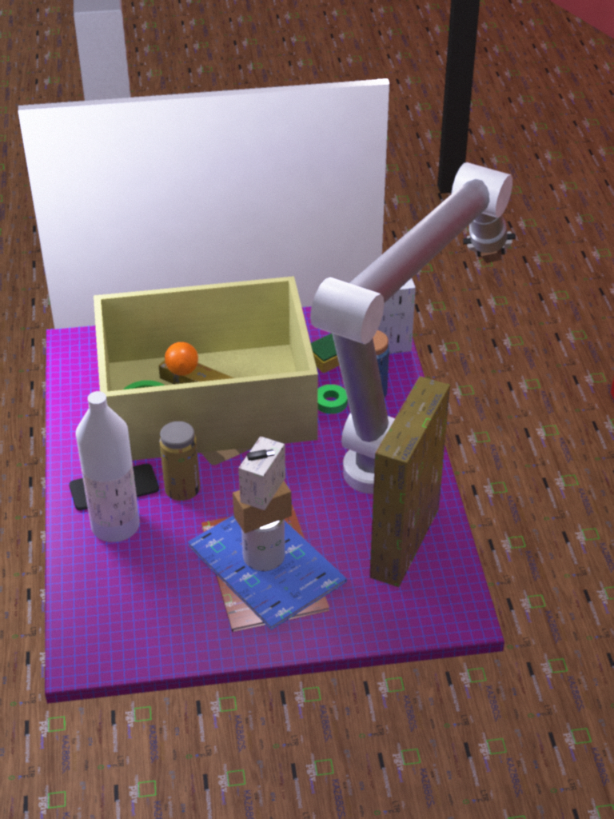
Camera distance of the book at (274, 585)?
2.35 m.
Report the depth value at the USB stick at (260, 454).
2.21 m.
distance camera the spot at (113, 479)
2.34 m.
